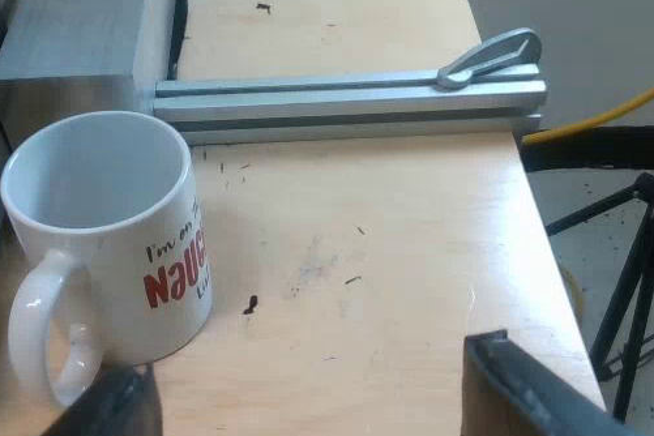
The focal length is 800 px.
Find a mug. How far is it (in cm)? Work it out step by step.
Position in the image: (98, 189)
Edge pixels: (87, 114), (114, 362)
Span in the image = √((114 − 87)² + (362 − 114)²) = 249 px
True span ≈ 11.9 cm
Depth = focal length × true span ÷ span in the image = 800 × 11.9 ÷ 249 = 38.2 cm
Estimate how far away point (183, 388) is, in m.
0.379
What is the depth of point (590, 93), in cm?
141.5
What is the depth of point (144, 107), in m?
0.454
